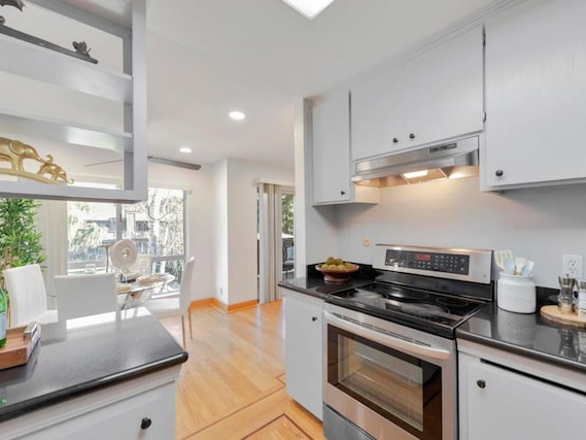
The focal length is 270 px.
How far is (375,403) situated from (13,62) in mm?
2217

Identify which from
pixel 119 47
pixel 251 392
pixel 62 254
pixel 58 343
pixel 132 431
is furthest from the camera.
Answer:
pixel 62 254

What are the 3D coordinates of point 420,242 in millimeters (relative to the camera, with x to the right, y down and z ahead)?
(916, 162, 1845)

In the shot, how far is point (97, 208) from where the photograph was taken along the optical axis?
3.73 metres

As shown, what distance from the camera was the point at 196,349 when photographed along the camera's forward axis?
9.67 feet

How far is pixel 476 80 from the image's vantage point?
1.33 meters

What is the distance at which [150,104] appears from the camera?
2389 mm

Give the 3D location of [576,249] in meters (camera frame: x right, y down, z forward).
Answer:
(1.39, 0.15, 1.23)

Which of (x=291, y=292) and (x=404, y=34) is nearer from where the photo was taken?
(x=404, y=34)

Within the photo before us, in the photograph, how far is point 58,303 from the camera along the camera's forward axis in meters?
2.29

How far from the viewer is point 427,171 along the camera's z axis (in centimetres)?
164

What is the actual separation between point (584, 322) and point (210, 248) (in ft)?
14.8

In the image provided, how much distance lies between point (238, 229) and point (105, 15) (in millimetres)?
3217

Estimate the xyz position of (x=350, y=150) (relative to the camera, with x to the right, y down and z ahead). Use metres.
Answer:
(0.43, -0.51, 1.95)

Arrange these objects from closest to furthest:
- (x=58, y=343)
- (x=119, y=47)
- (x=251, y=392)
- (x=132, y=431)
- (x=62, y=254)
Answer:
1. (x=132, y=431)
2. (x=58, y=343)
3. (x=119, y=47)
4. (x=251, y=392)
5. (x=62, y=254)

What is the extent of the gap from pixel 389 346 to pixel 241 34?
5.98 ft

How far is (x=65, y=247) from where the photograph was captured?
3.39 metres

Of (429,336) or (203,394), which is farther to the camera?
(203,394)

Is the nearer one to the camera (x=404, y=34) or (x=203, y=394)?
(x=404, y=34)

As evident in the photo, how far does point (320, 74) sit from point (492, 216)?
57.2 inches

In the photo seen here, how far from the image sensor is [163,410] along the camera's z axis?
37.8 inches

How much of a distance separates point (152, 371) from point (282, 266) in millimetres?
3846

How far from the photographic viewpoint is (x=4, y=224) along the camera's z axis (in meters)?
2.86
